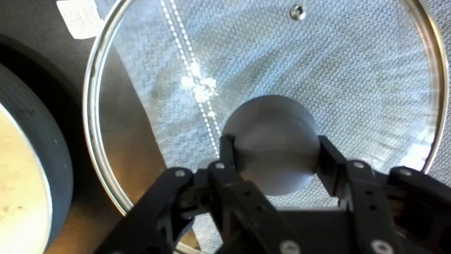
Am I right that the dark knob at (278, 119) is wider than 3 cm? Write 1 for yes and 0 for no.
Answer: 1
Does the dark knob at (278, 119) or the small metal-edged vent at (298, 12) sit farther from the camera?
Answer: small metal-edged vent
